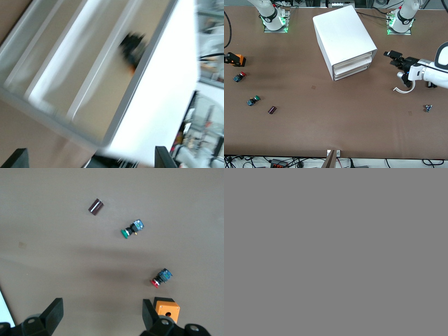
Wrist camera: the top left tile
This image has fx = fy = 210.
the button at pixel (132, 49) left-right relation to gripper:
Right.
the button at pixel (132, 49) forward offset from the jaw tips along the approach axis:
17.1 centimetres.
